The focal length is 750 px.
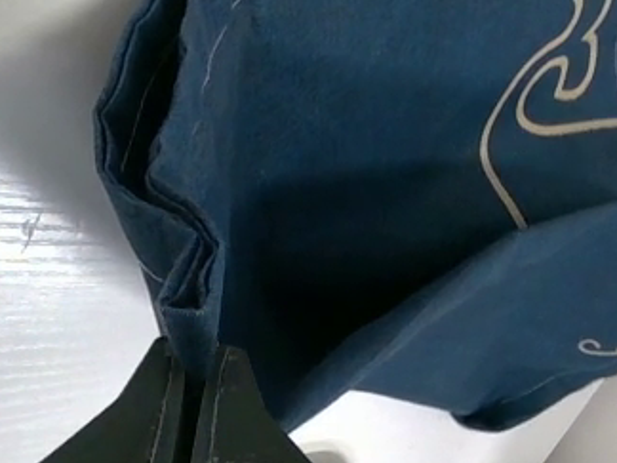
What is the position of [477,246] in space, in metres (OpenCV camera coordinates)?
(0.076, 0.007, 0.354)

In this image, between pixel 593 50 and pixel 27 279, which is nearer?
pixel 27 279

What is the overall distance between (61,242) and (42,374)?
51 mm

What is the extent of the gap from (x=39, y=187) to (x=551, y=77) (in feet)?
0.780

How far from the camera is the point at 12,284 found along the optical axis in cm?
20.8

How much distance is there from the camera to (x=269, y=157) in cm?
24.5

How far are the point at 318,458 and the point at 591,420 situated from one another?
0.595 metres

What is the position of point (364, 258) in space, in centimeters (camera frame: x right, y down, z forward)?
(2.2, 1.1, 30.3)

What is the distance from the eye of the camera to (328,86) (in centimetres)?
25.0

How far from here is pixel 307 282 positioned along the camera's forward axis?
286mm

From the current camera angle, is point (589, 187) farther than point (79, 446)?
Yes

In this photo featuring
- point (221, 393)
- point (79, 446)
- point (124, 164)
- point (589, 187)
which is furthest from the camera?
point (589, 187)

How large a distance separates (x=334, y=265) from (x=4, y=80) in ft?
0.496

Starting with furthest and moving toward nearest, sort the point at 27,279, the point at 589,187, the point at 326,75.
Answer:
the point at 589,187 > the point at 326,75 > the point at 27,279

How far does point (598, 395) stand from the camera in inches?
35.87

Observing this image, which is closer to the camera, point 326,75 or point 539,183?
point 326,75

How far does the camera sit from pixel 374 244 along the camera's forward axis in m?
0.304

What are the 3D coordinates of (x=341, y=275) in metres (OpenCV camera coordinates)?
(0.013, 0.017, 0.298)

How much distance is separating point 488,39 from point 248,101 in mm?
116

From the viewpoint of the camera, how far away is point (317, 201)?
27.2cm

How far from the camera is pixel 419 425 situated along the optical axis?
51.5 centimetres

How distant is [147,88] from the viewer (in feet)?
0.634

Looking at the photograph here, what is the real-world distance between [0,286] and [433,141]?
177 mm
